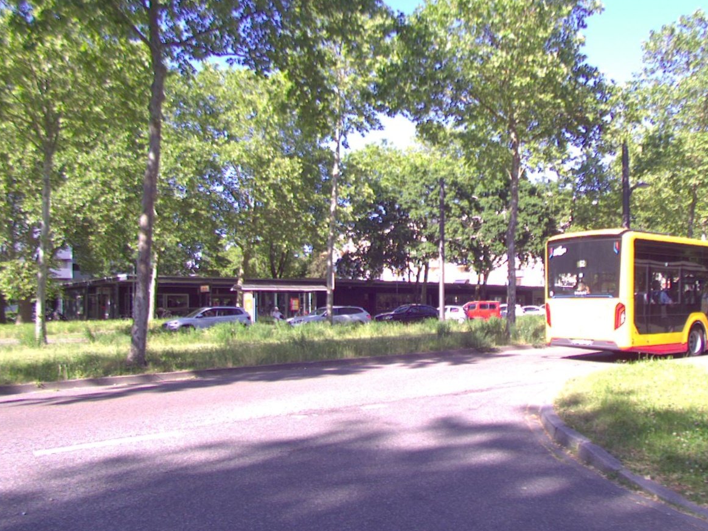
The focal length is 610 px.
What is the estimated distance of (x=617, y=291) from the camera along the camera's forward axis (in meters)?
13.6

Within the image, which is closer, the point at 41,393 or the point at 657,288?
the point at 41,393

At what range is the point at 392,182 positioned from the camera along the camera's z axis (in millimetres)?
54570

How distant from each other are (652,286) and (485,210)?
39874mm

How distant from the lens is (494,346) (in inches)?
712

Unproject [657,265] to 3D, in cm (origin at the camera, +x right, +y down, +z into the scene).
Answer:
(755, -1, 1451)

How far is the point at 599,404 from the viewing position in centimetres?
778

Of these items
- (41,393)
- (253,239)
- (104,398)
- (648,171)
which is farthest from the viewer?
(253,239)

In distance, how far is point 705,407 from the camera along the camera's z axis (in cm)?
738

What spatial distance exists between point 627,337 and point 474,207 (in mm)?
42796

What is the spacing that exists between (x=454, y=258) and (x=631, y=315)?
36302 millimetres

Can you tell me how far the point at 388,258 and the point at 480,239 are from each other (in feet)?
28.2

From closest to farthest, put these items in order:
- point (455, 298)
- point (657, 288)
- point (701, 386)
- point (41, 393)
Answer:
point (701, 386) → point (41, 393) → point (657, 288) → point (455, 298)

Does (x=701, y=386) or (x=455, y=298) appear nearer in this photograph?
(x=701, y=386)

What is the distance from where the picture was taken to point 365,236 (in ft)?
170

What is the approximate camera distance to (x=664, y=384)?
934cm

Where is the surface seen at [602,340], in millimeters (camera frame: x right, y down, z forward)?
(5954, 1733, 13974)

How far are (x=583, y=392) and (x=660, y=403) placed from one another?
51.1 inches

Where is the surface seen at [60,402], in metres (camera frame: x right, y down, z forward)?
(-4.82, 2.21, 10.43)

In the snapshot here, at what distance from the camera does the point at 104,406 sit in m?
9.75

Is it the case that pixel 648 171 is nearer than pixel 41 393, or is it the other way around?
pixel 41 393

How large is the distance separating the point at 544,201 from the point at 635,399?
57.2 meters

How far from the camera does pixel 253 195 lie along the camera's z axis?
42.2 meters
